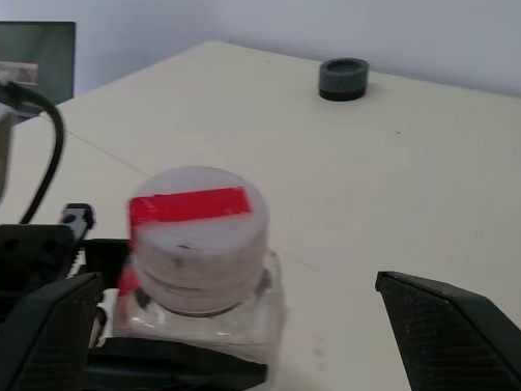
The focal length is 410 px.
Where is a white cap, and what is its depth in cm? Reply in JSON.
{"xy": [198, 264], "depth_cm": 9.8}
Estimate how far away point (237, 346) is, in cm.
12.1
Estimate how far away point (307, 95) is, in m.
0.56
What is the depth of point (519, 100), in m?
0.47
